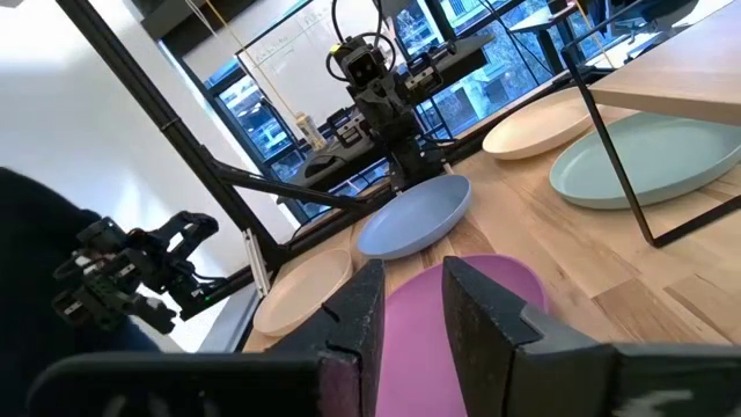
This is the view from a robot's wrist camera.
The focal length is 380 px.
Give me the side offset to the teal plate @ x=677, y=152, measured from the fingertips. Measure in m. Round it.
From here, 0.30 m right.
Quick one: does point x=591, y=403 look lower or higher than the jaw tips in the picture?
Point x=591, y=403 is lower in the picture.
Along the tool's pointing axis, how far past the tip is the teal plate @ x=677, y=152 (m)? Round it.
0.29 m more.
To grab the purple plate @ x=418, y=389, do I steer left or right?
From what I can see, right.
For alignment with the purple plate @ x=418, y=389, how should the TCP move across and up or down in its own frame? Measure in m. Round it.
You'd move 0.02 m right and 0.20 m down.
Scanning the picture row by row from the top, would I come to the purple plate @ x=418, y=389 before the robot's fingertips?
No.
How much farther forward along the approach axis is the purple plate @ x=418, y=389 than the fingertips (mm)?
It's 149 mm.
